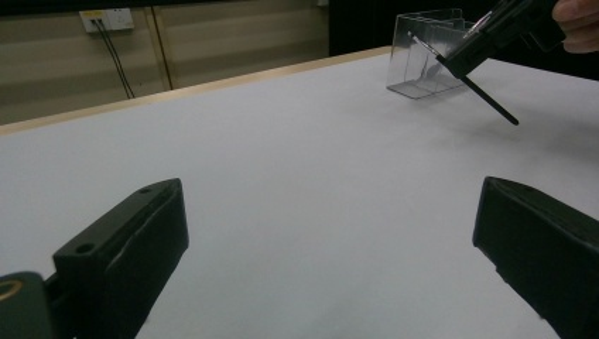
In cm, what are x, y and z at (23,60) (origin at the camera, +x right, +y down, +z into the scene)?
(-99.3, -39.5, 109.4)

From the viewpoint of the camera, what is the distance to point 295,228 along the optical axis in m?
0.23

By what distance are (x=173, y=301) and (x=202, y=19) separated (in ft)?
4.95

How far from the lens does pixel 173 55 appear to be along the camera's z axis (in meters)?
1.42

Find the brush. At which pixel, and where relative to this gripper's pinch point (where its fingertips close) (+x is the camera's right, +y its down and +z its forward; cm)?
(479,91), offset (18.2, -9.2, 21.2)

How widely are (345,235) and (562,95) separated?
17.22 inches

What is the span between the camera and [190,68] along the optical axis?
1492 mm

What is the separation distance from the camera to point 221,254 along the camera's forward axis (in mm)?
209

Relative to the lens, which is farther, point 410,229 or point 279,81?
point 279,81

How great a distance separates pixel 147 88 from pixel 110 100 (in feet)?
0.54

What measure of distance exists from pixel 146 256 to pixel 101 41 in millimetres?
1471

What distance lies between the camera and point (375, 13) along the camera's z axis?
4.212ft

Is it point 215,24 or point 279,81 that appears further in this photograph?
point 215,24

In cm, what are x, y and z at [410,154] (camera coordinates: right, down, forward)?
(11.3, -1.6, 31.2)

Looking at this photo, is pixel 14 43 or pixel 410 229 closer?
pixel 410 229

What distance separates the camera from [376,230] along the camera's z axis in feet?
0.75

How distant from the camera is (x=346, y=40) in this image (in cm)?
142.8

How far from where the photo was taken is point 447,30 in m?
0.38
